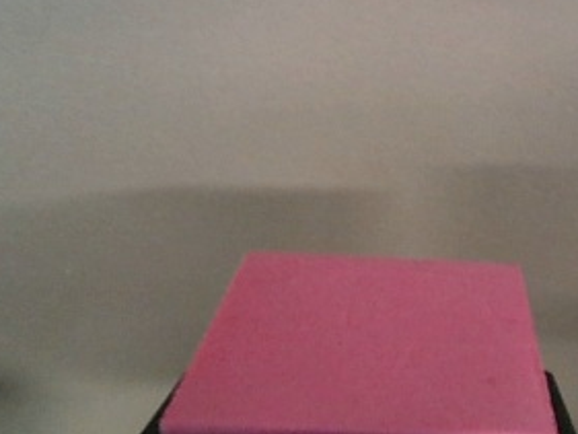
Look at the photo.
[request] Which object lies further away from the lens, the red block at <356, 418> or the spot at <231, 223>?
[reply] The spot at <231, 223>.
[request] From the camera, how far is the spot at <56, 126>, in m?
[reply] 0.244 m.
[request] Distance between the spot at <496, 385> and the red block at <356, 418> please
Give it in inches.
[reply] 1.0 in.
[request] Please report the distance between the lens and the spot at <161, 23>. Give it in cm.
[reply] 22.6 cm.
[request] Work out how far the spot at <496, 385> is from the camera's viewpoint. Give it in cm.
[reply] 13.2 cm.
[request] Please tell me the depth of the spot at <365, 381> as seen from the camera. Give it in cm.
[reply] 13.3 cm.
